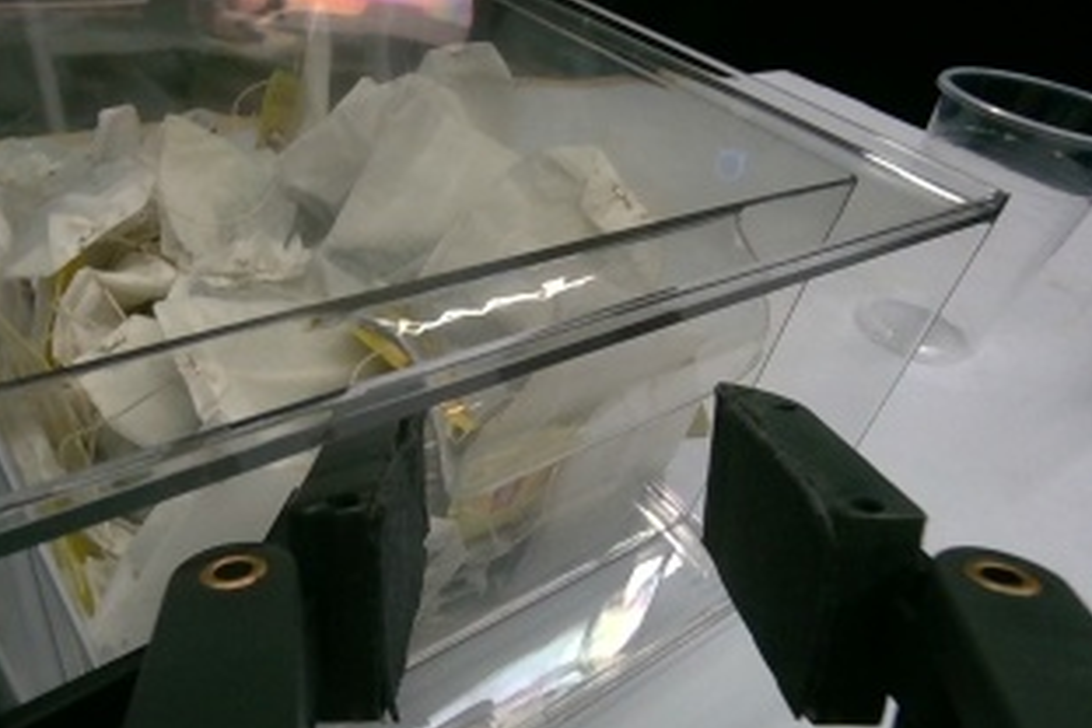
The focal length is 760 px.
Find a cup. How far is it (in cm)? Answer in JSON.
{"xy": [1037, 134], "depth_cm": 24.2}
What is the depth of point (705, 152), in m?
0.17
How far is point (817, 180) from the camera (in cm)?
15.0
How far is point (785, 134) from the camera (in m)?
0.15
